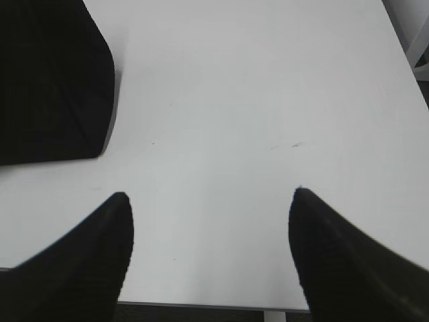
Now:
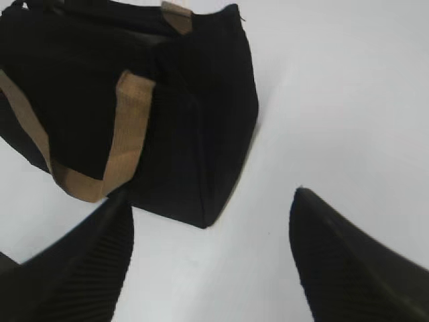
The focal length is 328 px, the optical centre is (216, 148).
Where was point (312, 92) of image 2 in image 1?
[176, 39]
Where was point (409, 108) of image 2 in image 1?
[250, 31]
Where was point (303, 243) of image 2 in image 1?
on the gripper
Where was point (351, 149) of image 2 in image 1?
[217, 67]
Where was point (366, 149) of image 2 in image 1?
[229, 64]
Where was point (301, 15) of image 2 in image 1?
out of view
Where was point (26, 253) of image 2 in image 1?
out of view
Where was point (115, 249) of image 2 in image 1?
on the gripper
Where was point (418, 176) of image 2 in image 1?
[270, 69]
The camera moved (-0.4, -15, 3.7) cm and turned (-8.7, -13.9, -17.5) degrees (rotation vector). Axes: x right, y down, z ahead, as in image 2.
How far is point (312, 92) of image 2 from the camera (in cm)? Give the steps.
Same point in image 1: (176, 39)
Lens distortion: small
With the camera's turn undone = (176, 39) rotated by (8.7, 13.9, 17.5) degrees = (300, -16)
Parallax in y = -16 - 92 = -108 px
Pixels from centre = -16 - 148 = -164 px
Depth = (focal length × move down - pixels from centre × move ahead) / parallax = (328 × (-15) - (-164) × 3.7) / (-108) = (-4920 - (-606.8)) / (-108) = -4313.2 / (-108) = 39.9 cm
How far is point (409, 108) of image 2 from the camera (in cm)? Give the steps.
Same point in image 1: (250, 31)
Lens distortion: small
With the camera's turn undone = (250, 31) rotated by (8.7, 13.9, 17.5) degrees = (387, -8)
Parallax in y = -8 - 108 = -116 px
Pixels from centre = -8 - 148 = -156 px
Depth = (focal length × move down - pixels from centre × move ahead) / parallax = (328 × (-15) - (-156) × 3.7) / (-116) = (-4920 - (-577.2)) / (-116) = -4342.8 / (-116) = 37.4 cm
